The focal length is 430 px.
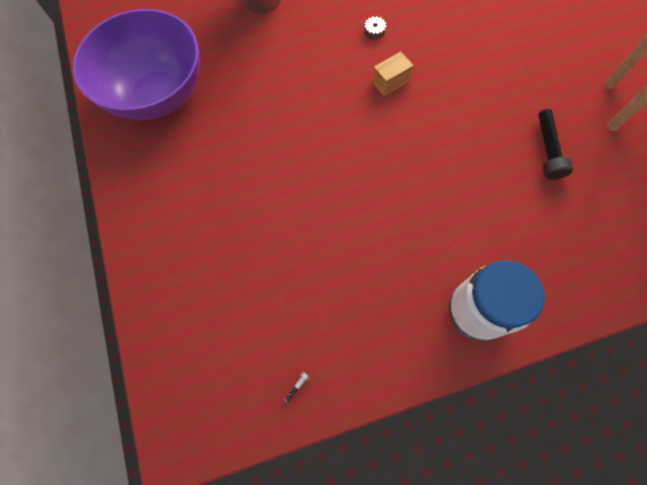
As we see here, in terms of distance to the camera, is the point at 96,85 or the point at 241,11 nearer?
the point at 96,85

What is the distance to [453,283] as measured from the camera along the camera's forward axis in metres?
0.481

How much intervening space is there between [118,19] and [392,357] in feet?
1.742

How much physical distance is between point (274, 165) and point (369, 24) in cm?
24.4

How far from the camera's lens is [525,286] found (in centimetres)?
38.1

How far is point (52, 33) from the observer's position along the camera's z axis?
4.986 feet

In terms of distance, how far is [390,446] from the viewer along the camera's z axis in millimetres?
1082

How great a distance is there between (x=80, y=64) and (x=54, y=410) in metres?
0.716

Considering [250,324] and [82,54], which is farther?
[82,54]

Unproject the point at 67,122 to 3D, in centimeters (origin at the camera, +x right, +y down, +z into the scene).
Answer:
(-84.0, -39.3, 140.3)

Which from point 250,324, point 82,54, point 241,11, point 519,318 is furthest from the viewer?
point 241,11

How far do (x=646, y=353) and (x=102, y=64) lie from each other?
1.390m

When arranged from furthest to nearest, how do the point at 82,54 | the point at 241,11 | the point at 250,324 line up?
the point at 241,11, the point at 82,54, the point at 250,324

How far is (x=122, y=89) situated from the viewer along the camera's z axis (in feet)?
1.870

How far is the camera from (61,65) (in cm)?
150.3

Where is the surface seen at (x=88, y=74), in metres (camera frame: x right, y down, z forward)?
(-0.294, -0.210, 0.535)

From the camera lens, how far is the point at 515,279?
15.10 inches

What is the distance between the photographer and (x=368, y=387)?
0.447m

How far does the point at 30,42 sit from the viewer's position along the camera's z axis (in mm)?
1327

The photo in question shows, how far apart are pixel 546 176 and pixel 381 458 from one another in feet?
2.779

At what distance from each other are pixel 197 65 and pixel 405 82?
0.874 feet

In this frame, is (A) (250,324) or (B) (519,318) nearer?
(B) (519,318)

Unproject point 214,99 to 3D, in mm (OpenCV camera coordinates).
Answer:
(-145, -190, 570)
